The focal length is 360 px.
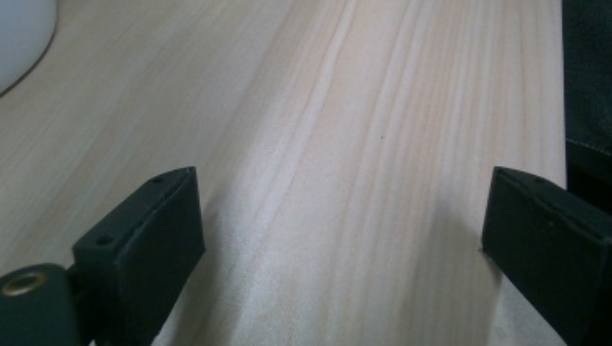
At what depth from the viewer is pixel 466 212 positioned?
0.375 feet

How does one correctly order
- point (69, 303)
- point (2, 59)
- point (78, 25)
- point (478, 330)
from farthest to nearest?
point (78, 25), point (2, 59), point (478, 330), point (69, 303)

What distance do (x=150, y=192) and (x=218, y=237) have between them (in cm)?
3.6

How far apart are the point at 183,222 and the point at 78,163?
0.061m

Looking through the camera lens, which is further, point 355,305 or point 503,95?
point 503,95

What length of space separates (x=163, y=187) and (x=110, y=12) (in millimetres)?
114

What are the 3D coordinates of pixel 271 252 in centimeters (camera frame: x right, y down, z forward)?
(-1.0, 2.3, 10.7)

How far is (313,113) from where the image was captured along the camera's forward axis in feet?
0.426

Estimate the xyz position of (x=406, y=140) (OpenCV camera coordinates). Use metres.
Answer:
(0.035, -0.011, 0.126)

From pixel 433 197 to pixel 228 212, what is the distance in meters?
0.065

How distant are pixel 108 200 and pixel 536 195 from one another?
4.50 inches

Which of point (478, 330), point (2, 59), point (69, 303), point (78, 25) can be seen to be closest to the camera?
point (69, 303)

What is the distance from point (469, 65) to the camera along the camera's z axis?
0.466 feet

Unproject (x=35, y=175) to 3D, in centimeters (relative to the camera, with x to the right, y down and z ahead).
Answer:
(-8.6, 0.1, 11.5)

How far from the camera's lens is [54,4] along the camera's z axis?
14.9 cm

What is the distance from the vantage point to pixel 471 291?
10.3cm

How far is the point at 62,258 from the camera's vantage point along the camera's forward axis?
0.340 ft

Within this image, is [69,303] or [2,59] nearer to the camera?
[69,303]

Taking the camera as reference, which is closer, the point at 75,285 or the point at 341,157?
the point at 75,285

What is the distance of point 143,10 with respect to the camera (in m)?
0.152

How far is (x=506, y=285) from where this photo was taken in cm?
10.4

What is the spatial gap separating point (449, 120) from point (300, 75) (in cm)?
5.8

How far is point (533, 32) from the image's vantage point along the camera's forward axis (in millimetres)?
153
